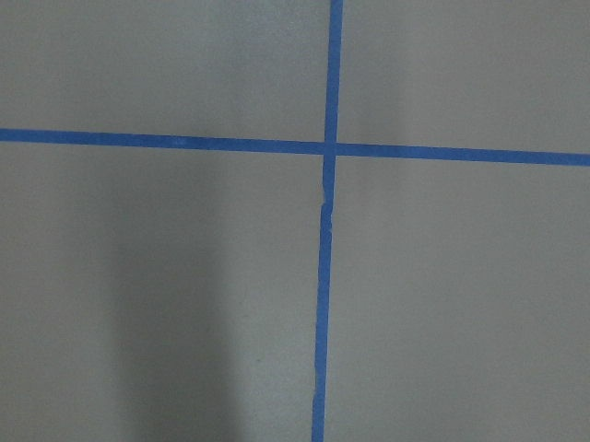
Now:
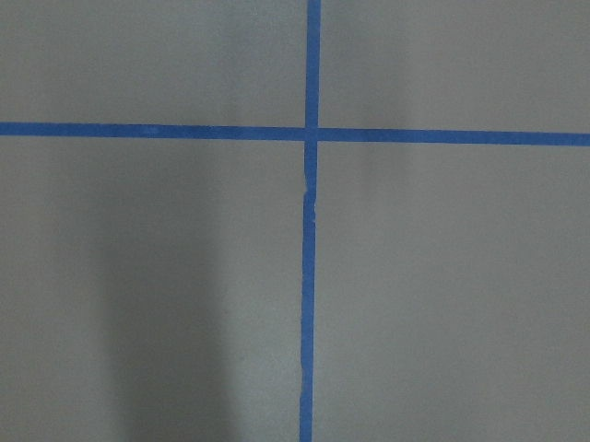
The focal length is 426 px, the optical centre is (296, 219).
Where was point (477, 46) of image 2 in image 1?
[486, 70]
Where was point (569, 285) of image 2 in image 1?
[569, 297]
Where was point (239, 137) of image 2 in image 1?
[261, 150]
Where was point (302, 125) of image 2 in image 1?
[321, 140]
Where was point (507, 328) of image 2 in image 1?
[511, 336]
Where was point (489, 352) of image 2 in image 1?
[493, 359]
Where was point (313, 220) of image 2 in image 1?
[330, 230]
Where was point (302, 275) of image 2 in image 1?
[318, 282]
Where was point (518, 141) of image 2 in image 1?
[523, 159]
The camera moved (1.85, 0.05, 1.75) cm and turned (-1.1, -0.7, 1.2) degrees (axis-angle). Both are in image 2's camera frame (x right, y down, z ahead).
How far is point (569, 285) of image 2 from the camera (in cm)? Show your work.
In image 1: (569, 297)
Lens distortion: small
With the camera's turn undone = (569, 297) rotated by (1.1, 0.7, -1.2) degrees = (577, 283)
Parallax in x = 577 − 569 = 8 px, too small to triangulate
Depth by eye ≈ 34.7 cm
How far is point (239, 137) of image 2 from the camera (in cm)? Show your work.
In image 1: (261, 150)
Lens distortion: small
With the camera's turn undone = (261, 150) rotated by (1.1, 0.7, -1.2) degrees = (265, 142)
Parallax in x = 265 − 239 = 26 px
Pixels from centre = 265 − 296 = -31 px
Depth = (focal length × move right − pixels from centre × move ahead) ÷ parallax = (426 × 1.85 − (-31) × 1.75) ÷ 26 = (788.1 − (-54.25)) ÷ 26 = 842.35 ÷ 26 = 32.4 cm
